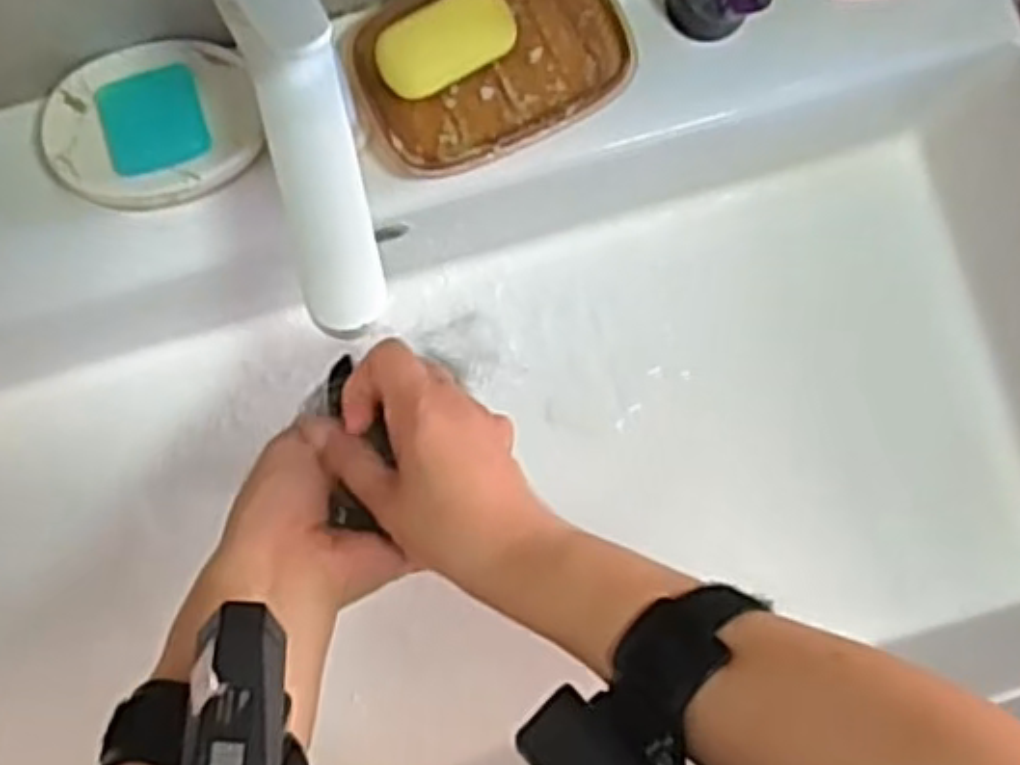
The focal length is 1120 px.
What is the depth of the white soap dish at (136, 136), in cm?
60.5
